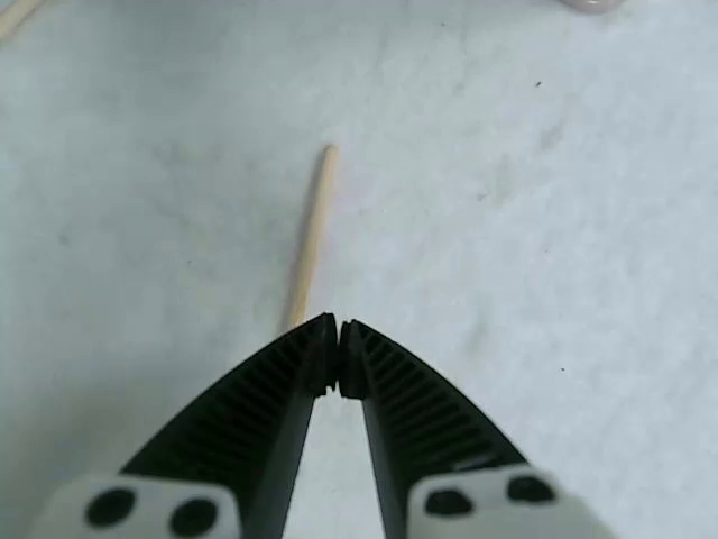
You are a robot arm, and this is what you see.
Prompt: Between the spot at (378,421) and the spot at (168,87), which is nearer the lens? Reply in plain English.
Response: Comparing the spot at (168,87) and the spot at (378,421), the smaller distance from the camera belongs to the spot at (378,421).

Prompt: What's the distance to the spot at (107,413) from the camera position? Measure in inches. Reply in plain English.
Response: The distance from the camera to the spot at (107,413) is 7.0 inches.

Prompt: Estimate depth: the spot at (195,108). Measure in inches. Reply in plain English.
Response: The spot at (195,108) appears at a camera distance of 7.4 inches.

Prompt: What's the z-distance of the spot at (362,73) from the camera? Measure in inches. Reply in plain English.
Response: The range from the camera to the spot at (362,73) is 7.5 inches.

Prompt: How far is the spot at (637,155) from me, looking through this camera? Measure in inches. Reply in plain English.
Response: The range from the camera to the spot at (637,155) is 7.5 inches.

